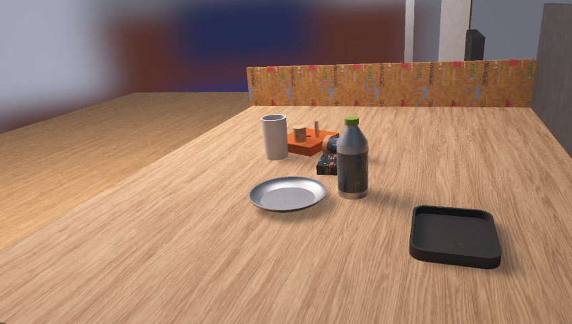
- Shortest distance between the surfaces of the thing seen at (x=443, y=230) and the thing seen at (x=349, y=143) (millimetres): 126
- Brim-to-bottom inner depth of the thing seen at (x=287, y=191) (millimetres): 17
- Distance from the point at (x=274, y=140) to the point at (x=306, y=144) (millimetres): 104
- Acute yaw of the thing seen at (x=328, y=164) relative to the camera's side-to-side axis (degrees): 74
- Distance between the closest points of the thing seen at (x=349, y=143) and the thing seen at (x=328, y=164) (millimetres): 75
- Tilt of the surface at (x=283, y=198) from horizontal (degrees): 0
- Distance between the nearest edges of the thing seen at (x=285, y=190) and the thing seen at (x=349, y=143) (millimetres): 28
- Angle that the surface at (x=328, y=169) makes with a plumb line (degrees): 1
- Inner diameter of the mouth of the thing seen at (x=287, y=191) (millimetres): 163
